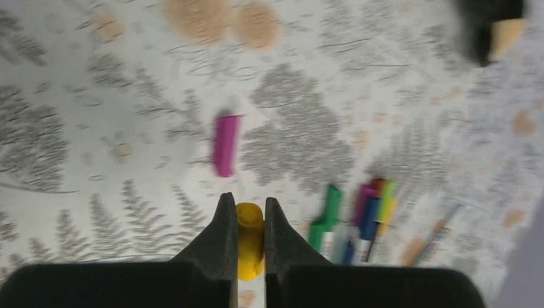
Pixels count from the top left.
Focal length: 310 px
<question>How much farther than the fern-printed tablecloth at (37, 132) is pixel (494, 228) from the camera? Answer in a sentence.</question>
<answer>In this image, pixel (494, 228) is behind the fern-printed tablecloth at (37, 132) by roughly 36.7 centimeters.</answer>
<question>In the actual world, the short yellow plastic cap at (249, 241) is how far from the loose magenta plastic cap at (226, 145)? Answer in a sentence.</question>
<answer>Measured in 3D, the distance from the short yellow plastic cap at (249, 241) to the loose magenta plastic cap at (226, 145) is 9.8 centimeters.</answer>
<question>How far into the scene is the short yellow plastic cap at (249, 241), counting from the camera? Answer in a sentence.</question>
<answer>From where the picture was taken, the short yellow plastic cap at (249, 241) is about 11.5 centimeters away.</answer>
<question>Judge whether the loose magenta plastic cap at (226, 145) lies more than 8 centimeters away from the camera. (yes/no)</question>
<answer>yes</answer>
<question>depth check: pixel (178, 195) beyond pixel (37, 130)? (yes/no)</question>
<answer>yes</answer>
